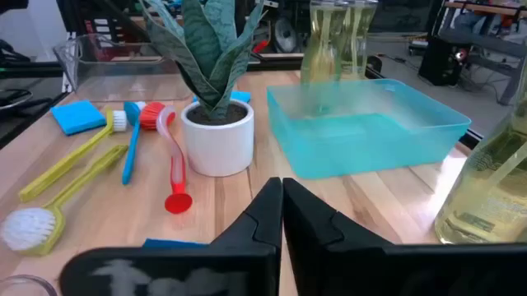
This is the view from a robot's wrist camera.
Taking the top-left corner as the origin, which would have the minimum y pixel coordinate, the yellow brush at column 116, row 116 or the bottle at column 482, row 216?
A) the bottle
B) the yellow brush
B
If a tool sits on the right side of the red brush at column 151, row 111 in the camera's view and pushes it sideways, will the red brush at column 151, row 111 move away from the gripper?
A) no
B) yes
B
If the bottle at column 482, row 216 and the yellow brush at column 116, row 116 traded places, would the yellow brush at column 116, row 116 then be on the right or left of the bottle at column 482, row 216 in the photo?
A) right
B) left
A
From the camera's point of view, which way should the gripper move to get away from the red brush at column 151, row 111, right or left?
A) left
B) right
B
